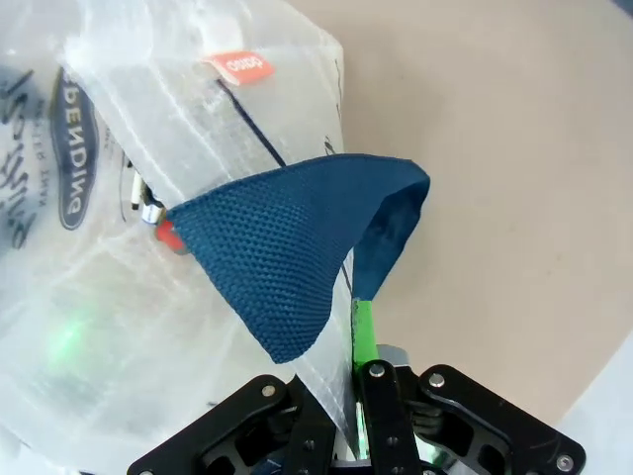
What's the z-distance of the surface at (597, 131) from the camera in cm? No need to be exact. Say it as you would aloud.
thirty centimetres

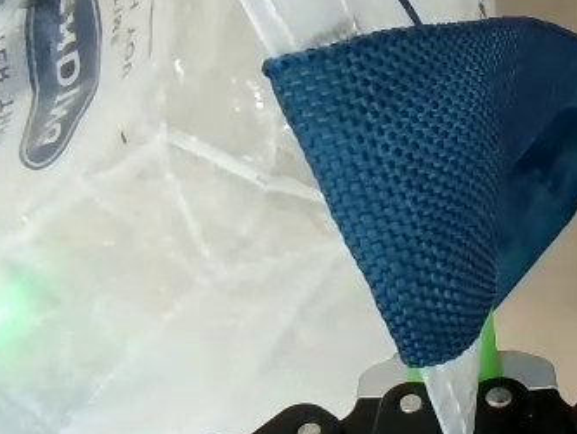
What's the z-distance of the surface at (375, 200) from the camera in cm? No need to be exact. Say it as you would aloud.
eight centimetres

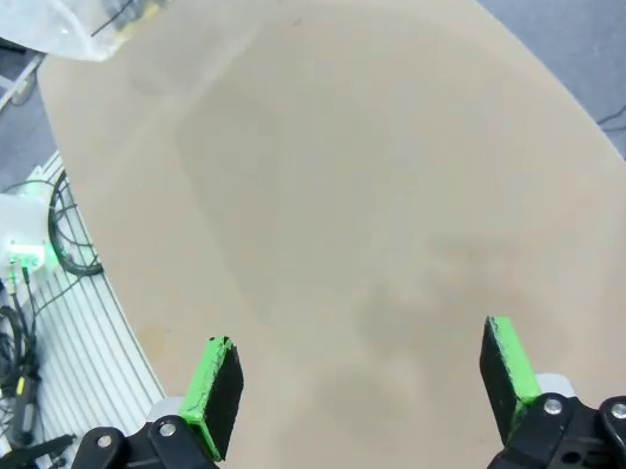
What's the z-distance of the surface at (90, 217) from the camera in cm? No need to be exact. Say it as you would aloud.
fifty-six centimetres

